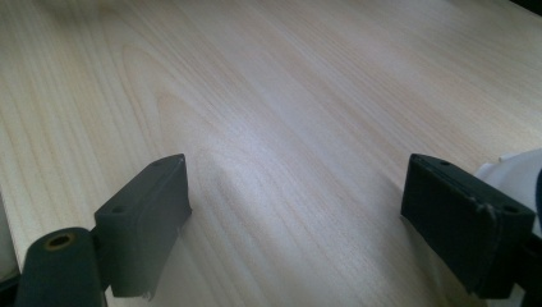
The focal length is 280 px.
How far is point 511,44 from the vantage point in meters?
0.14

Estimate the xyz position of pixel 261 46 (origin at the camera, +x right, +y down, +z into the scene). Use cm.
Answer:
(-0.5, -5.6, 14.7)

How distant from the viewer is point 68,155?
0.383ft

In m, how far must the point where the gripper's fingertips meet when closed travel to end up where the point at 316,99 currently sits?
0.04

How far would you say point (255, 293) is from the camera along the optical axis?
0.09 metres

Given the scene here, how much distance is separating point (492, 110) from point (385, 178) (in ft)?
0.21

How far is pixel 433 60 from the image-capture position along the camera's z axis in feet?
0.46

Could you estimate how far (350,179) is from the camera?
0.11m

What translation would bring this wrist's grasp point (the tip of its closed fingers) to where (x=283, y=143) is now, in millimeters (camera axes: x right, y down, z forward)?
(-4, -10, 5)

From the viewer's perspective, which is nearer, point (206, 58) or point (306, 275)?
point (306, 275)

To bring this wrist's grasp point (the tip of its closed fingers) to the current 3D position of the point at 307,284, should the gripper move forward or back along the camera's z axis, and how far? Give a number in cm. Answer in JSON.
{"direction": "back", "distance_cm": 2.1}

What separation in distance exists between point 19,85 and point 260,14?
0.422 ft

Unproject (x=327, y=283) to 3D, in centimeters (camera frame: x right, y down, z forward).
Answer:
(1.9, 4.3, 9.1)

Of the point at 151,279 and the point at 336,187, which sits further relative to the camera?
the point at 336,187

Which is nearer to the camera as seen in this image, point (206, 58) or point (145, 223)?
point (145, 223)

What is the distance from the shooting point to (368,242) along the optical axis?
9.7 cm

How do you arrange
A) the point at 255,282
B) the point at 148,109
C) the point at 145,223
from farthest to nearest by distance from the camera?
1. the point at 148,109
2. the point at 255,282
3. the point at 145,223

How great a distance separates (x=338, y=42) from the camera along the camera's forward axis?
147 millimetres

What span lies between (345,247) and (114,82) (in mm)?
129

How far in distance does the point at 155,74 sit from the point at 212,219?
8.1 cm

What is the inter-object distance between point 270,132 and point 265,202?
1.25 inches

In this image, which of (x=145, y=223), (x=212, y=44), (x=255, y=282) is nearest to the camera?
(x=145, y=223)

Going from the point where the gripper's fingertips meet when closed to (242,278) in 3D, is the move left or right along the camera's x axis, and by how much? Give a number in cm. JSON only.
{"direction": "left", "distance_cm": 1.8}

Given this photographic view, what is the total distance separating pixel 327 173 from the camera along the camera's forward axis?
0.364 ft

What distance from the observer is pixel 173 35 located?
0.15m

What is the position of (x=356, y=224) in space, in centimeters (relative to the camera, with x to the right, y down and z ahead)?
(3.1, 2.6, 10.1)

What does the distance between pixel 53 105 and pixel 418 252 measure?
0.17 m
